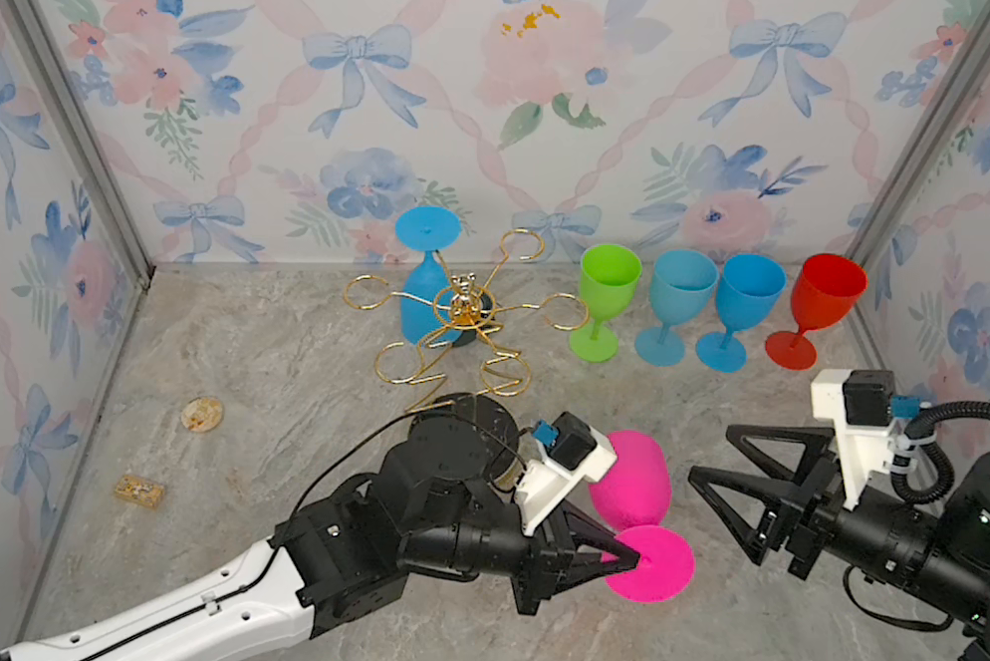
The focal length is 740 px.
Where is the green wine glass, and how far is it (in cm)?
(610, 276), 100.6 cm
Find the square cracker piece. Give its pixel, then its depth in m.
(149, 495), 0.959 m
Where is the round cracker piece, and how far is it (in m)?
(200, 415), 1.045 m
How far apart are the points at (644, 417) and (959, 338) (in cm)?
43.9
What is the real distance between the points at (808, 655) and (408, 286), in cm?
63.4
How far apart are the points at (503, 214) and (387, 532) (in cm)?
75.1
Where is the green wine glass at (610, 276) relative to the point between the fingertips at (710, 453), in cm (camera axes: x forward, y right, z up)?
41.1, 0.5, 17.9
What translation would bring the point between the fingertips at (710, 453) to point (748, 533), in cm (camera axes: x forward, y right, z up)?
-5.1, 1.0, -5.2
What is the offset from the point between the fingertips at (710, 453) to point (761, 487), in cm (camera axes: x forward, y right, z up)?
-7.3, 1.1, -1.3
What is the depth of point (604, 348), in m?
1.134
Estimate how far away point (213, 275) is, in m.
1.227
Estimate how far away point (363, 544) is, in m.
0.538
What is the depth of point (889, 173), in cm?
112.5
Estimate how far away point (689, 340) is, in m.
1.147
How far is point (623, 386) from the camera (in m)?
1.095
